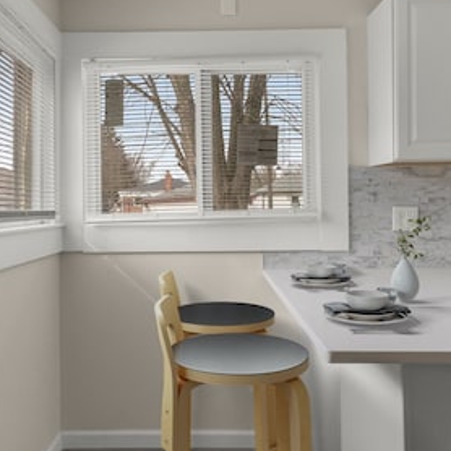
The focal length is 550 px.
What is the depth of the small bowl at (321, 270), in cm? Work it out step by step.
Edges: (306, 271), (339, 271)
Real size ≈ 13.7 cm
Apparent size = 339 - 306 = 33 px
Distance from the camera = focal length × real size / apparent size = 550 × 13.7 / 33 = 228.3 cm
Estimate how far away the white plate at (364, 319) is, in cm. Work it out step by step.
Edges: (327, 318), (411, 318)
Real size ≈ 23.1 cm
Apparent size = 411 - 327 = 84 px
Distance from the camera = focal length × real size / apparent size = 550 × 23.1 / 84 = 151.2 cm
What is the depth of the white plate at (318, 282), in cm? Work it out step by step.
Edges: (291, 281), (354, 283)
Real size ≈ 25.5 cm
Apparent size = √((354 - 291)² + (283 - 281)²) = 63 px
Distance from the camera = focal length × real size / apparent size = 550 × 25.5 / 63 = 222.6 cm
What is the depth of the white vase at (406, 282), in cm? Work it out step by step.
Edges: (404, 257), (404, 301)
Real size ≈ 14.8 cm
Apparent size = 301 - 257 = 44 px
Distance from the camera = focal length × real size / apparent size = 550 × 14.8 / 44 = 185.0 cm
